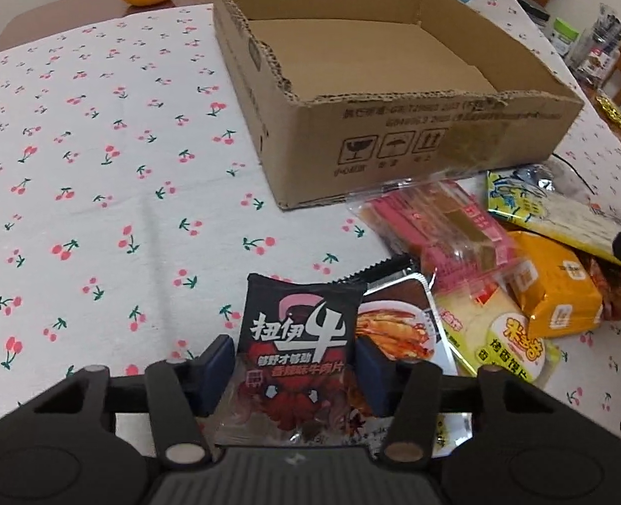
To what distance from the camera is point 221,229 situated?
0.20m

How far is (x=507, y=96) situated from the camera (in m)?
0.19

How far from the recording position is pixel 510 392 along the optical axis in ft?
0.27

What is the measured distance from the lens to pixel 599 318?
18.0cm

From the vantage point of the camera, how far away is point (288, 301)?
6.53 inches

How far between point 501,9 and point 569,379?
548 mm

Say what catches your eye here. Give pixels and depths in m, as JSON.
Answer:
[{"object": "cherry-print cloth", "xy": [74, 169], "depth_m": 0.210}, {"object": "black beef-jerky packet", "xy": [299, 335], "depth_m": 0.156}, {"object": "orange packet", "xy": [555, 290], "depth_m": 0.176}, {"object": "pink packet", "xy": [440, 224], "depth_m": 0.189}]

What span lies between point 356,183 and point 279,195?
1.80 inches

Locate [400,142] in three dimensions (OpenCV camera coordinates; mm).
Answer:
(50, -61, 196)

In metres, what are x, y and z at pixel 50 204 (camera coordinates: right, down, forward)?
(-0.164, -0.031, 0.194)

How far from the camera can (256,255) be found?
199 mm

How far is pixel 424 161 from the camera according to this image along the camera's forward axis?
22.0cm

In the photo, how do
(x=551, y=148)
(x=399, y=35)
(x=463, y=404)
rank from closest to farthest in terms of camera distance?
(x=463, y=404) < (x=551, y=148) < (x=399, y=35)

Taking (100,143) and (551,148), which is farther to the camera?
(551,148)

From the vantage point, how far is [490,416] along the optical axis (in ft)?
0.23

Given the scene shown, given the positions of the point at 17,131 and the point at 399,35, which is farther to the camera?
the point at 399,35

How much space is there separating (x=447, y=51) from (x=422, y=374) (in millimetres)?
386

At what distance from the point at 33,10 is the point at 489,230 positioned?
0.66m
